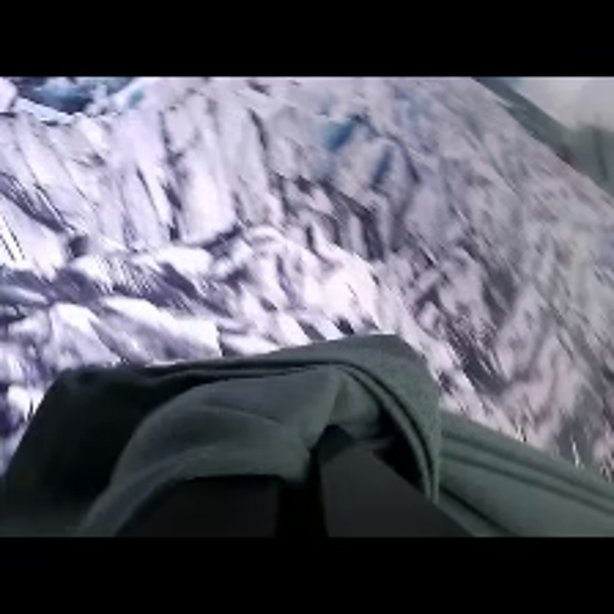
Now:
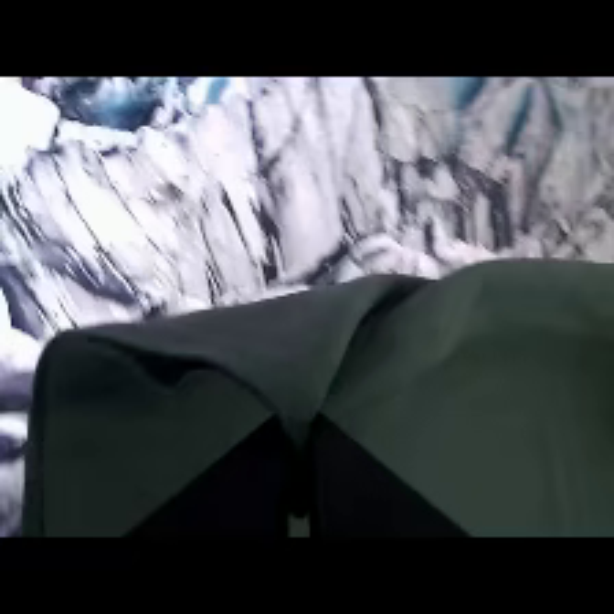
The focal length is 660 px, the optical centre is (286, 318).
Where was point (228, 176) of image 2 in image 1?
[142, 159]
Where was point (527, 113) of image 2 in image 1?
[389, 165]
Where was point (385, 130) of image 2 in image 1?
[269, 152]
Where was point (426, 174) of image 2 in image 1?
[305, 190]
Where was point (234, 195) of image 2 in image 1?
[146, 173]
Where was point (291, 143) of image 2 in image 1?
[194, 147]
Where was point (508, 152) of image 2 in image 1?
[374, 189]
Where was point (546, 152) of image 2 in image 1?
[408, 196]
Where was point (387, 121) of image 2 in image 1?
[272, 147]
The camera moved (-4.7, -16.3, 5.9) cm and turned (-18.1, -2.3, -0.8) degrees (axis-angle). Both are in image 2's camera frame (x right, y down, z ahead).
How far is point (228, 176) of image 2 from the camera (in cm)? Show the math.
In image 1: (142, 159)
Lens distortion: small
Without the rotation = (142, 159) rotated by (18.1, 2.3, 0.8) degrees = (156, -88)
Disparity in y = -88 − 176 = -264 px
Pixels from centre = -88 − 318 = -406 px
Depth = (focal length × move down − pixels from centre × move ahead) / disparity = (660 × (-16.3) − (-406) × 5.9) / (-264) = (-10758 − (-2395.4)) / (-264) = -8362.6 / (-264) = 31.7 cm
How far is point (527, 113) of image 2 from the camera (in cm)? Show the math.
In image 1: (389, 165)
Lens distortion: small
Without the rotation = (389, 165) rotated by (18.1, 2.3, 0.8) degrees = (437, -81)
Disparity in y = -81 − 113 = -194 px
Pixels from centre = -81 − 318 = -399 px
Depth = (focal length × move down − pixels from centre × move ahead) / disparity = (660 × (-16.3) − (-399) × 5.9) / (-194) = (-10758 − (-2354.1)) / (-194) = -8403.9 / (-194) = 43.3 cm
